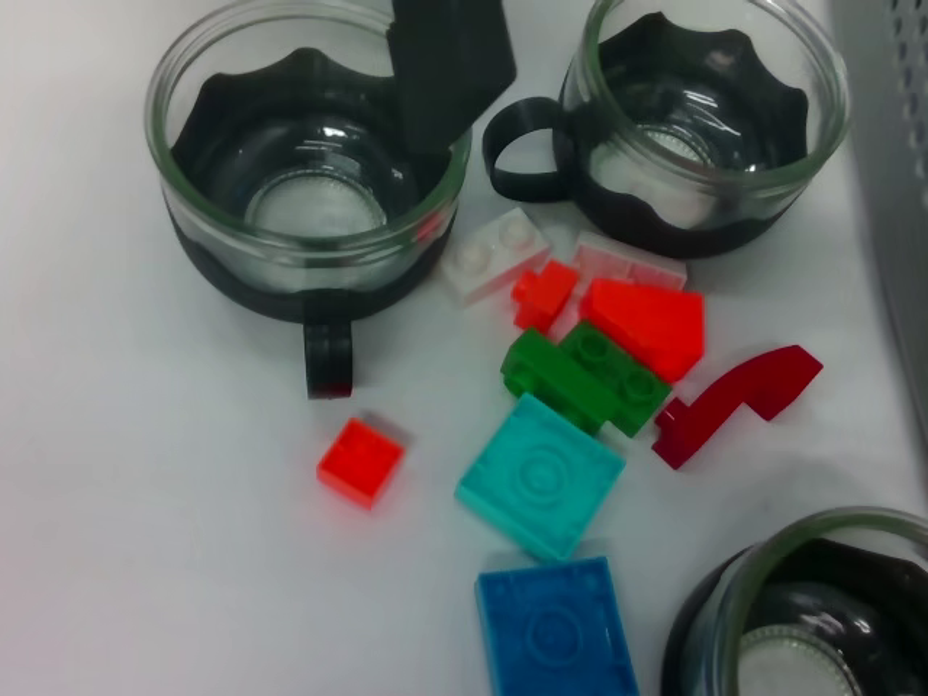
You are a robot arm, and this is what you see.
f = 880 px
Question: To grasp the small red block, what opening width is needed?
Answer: ~1.6 cm

